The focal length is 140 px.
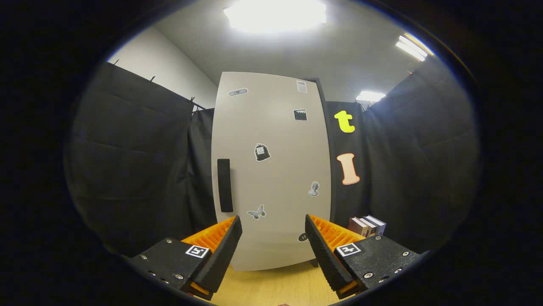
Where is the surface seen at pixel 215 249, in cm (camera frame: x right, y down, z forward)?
(-4.5, 7.8, 7.6)

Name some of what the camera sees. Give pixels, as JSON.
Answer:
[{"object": "wooden tabletop", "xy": [272, 286]}, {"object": "pale cabinet", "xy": [272, 170]}]

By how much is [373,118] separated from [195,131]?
5.701ft

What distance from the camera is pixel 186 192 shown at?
0.93 meters

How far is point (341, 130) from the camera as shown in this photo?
1.27m

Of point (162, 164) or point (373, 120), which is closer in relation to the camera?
point (162, 164)

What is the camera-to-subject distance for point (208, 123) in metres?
1.16

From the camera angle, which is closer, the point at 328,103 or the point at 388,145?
the point at 388,145

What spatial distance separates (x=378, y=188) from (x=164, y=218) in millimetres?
1765

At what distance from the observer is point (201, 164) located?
1.02 metres

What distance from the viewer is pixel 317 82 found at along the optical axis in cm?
42.8

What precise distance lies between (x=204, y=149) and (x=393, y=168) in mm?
1614

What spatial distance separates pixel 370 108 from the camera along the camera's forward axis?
112.8 centimetres

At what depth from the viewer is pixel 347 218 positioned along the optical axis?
3.416 ft

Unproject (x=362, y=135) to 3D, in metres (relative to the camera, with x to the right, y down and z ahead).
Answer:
(0.903, -0.273, 1.208)

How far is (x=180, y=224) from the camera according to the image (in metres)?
0.78

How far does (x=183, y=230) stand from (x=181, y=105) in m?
1.29

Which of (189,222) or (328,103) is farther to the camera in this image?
(328,103)
